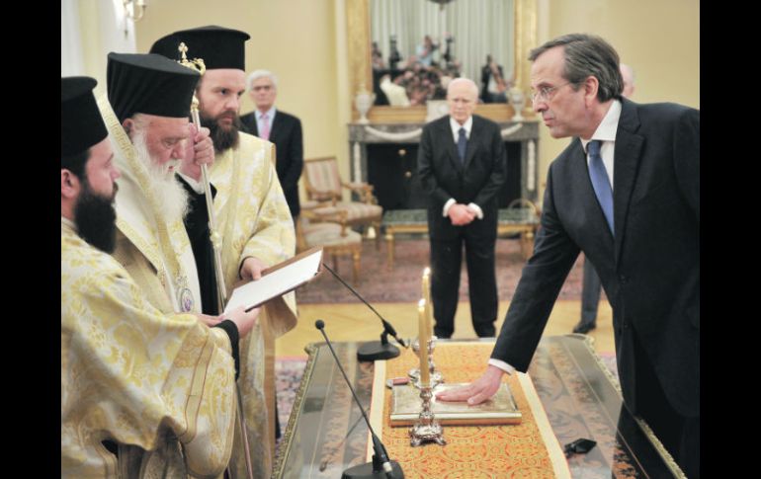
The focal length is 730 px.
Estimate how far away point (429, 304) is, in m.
2.08
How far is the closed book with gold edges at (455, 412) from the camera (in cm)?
219.7
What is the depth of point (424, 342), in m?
1.86
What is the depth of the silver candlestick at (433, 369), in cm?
249.1
